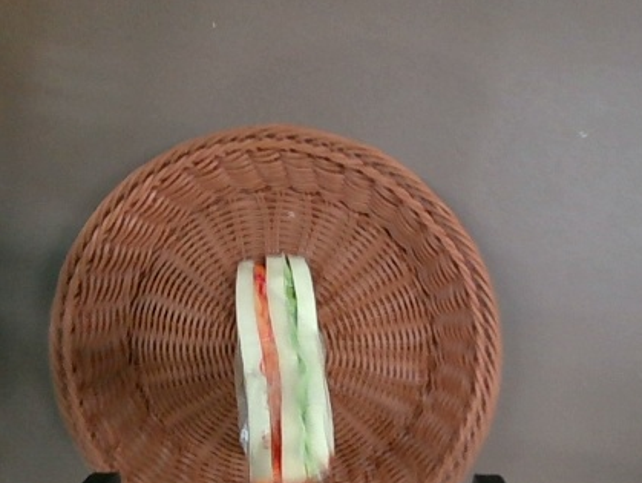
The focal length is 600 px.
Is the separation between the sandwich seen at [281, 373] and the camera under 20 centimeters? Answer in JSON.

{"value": false}

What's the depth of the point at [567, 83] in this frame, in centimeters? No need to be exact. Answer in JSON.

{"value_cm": 41}

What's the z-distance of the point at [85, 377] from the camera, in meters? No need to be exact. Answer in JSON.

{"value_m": 0.40}

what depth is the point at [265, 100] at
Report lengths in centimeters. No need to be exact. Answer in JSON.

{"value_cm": 43}

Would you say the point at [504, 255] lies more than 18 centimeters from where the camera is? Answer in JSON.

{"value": true}

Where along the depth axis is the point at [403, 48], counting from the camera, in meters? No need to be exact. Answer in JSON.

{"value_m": 0.42}

